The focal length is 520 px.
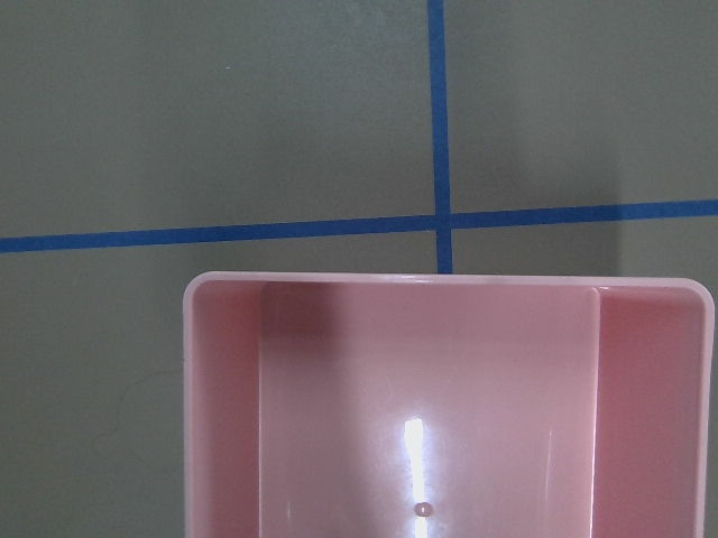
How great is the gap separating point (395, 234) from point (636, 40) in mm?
195

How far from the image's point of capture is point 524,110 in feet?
1.093

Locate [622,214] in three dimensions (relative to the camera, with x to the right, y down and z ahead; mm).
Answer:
(168, -34, 333)

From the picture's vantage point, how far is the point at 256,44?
0.342 m

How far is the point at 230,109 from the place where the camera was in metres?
0.346

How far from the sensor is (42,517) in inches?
14.61

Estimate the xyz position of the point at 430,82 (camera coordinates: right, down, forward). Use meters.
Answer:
(0.045, -0.120, 0.336)

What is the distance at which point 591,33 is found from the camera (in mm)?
328

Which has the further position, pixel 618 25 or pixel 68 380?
pixel 68 380

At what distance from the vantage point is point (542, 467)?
0.341 m

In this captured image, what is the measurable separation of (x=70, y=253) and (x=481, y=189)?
284 millimetres

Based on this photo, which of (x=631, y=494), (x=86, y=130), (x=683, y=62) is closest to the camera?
(x=631, y=494)

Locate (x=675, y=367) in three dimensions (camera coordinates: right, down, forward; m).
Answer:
(0.156, 0.049, 0.256)

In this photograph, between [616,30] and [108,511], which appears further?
[108,511]

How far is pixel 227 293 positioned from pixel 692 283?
231mm

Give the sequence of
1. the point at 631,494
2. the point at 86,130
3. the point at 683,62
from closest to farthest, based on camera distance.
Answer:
the point at 631,494
the point at 683,62
the point at 86,130

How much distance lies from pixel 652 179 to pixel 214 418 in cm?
30.2

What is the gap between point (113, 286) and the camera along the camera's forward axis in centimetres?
35.8

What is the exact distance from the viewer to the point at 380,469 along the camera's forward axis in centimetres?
34.8

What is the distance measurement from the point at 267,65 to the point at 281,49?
1.3 cm

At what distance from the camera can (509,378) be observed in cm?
33.9

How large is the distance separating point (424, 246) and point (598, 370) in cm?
13.8
